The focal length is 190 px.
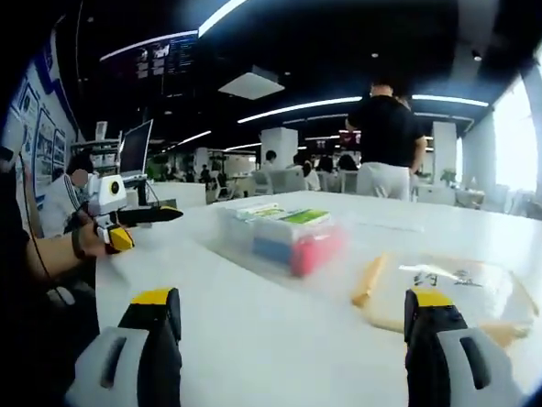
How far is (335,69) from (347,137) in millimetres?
1317

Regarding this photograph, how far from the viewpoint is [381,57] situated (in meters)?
2.018

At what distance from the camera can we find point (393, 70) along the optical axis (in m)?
2.240

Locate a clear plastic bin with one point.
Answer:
[281,243]

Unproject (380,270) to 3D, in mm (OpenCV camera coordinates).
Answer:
(138, 87, 210)

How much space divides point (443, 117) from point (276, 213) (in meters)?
5.218

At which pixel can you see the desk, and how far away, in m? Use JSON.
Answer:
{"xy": [253, 331], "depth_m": 0.150}

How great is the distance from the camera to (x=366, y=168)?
4.153 ft

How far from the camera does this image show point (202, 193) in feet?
7.267

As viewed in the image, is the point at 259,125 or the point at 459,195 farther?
the point at 259,125

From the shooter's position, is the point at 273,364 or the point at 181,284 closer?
the point at 273,364

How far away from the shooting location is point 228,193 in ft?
13.408

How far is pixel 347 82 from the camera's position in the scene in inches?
119.85

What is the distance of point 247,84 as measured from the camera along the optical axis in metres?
3.120

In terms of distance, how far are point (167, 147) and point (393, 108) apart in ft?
17.494

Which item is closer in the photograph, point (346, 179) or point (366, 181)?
point (366, 181)

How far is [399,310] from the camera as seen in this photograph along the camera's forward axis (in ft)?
0.440

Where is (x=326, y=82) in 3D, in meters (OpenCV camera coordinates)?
(1.018, -2.410, 3.170)

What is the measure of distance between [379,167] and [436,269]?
120.1 centimetres

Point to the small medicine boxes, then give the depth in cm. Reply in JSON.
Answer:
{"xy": [285, 219], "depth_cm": 29.8}
